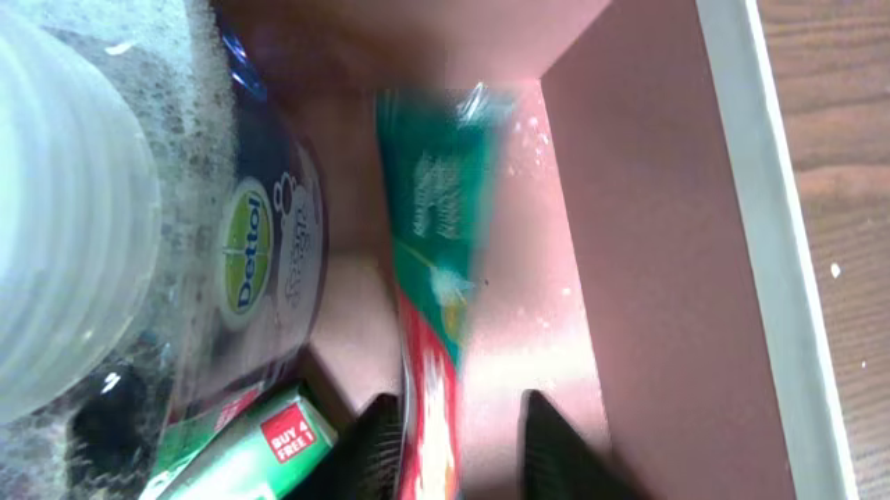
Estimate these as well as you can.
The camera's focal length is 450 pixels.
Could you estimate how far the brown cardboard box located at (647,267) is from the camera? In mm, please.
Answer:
132 millimeters
